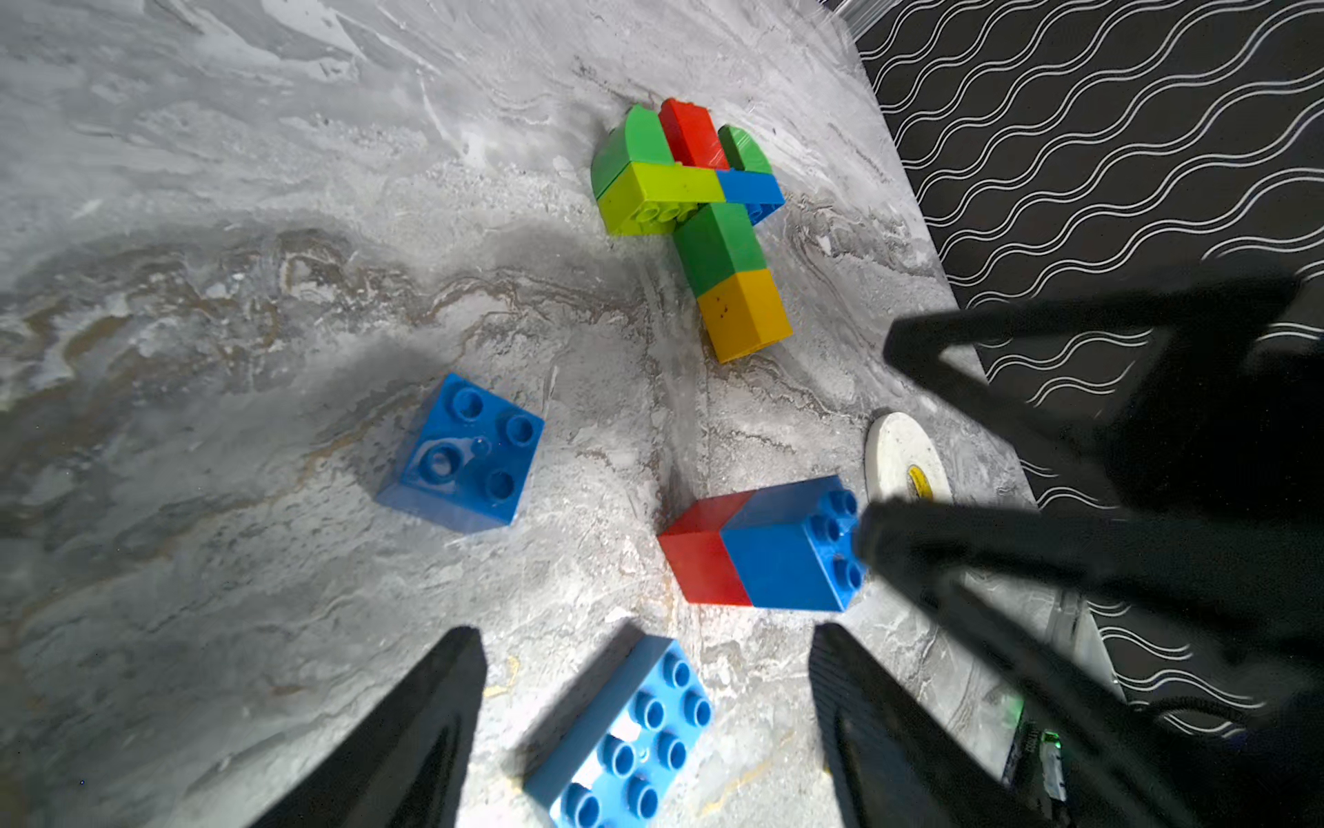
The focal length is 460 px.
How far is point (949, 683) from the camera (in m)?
0.329
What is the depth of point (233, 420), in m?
0.129
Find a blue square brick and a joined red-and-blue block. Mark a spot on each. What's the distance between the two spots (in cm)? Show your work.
Blue square brick: at (462, 467), depth: about 12.6 cm
Joined red-and-blue block: at (756, 547), depth: about 16.8 cm
Difference across the image: about 9.6 cm
Depth difference = 16.8 - 12.6 = 4.2 cm
Straight-line distance = sqrt(difference across the image^2 + depth difference^2) = sqrt(9.6^2 + 4.2^2) = 10.5 cm
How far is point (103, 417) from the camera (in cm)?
11.4
